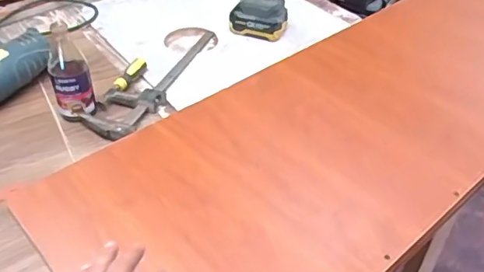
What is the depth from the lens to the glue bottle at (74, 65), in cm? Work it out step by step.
Edges: (51, 24), (78, 120)
True span across the view ≈ 16.2 cm
Span in pixels = √((78 - 51)² + (120 - 24)²) = 100 px
Focal length ≈ 490 px
Distance = focal length · true span / span in pixels = 490 · 16.2 / 100 = 79.4 cm
